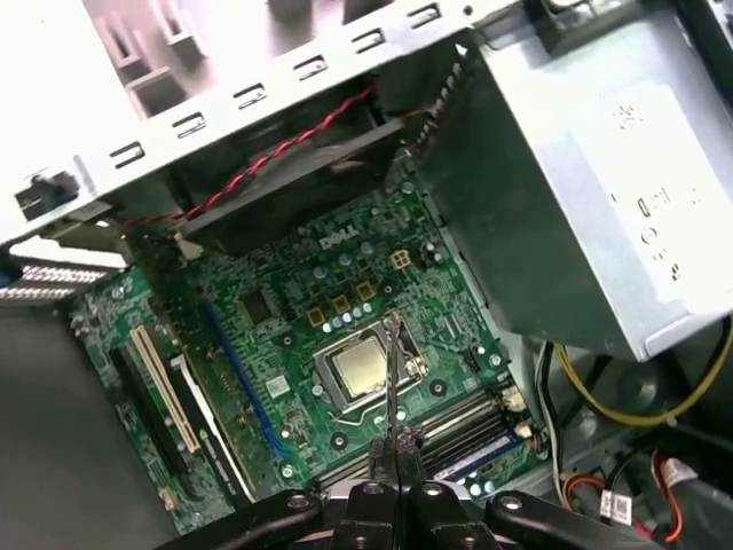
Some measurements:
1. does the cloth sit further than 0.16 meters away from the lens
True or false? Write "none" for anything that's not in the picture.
none
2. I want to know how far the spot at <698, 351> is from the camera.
Approx. 0.283 meters.
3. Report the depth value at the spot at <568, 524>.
Approx. 0.098 meters.
